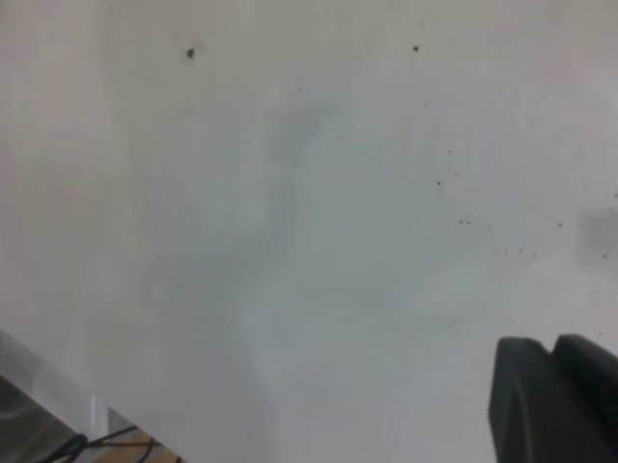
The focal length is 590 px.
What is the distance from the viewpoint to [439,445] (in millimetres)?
247

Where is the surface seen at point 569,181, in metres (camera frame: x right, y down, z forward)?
(0.086, -0.018, 0.192)

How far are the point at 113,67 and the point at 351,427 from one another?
212mm

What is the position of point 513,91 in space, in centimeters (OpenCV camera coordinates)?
(6.9, -4.8, 19.4)

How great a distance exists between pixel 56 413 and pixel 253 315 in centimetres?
22.5

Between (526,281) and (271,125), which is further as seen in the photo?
(271,125)

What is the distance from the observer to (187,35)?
0.873 ft

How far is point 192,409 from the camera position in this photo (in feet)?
1.103

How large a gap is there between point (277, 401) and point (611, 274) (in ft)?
0.552

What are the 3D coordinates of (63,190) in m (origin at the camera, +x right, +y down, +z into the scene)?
(-0.143, -0.027, 0.352)

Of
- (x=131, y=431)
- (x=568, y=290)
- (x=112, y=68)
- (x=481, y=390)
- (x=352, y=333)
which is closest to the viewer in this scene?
(x=568, y=290)

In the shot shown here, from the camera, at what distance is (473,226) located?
0.214 m

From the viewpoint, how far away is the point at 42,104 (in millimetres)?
340

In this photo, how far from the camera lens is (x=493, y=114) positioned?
0.655 ft

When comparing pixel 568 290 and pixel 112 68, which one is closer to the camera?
pixel 568 290

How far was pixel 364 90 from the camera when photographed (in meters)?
0.224

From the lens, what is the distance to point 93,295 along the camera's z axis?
0.363 meters

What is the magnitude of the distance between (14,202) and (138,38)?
0.541ft

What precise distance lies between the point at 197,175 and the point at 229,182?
0.020 m

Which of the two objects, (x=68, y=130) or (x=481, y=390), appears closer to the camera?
(x=481, y=390)

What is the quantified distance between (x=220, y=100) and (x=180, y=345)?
0.141 metres

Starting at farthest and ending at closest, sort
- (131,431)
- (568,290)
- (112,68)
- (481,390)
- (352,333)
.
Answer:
1. (131,431)
2. (112,68)
3. (352,333)
4. (481,390)
5. (568,290)

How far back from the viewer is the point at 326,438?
0.283 m
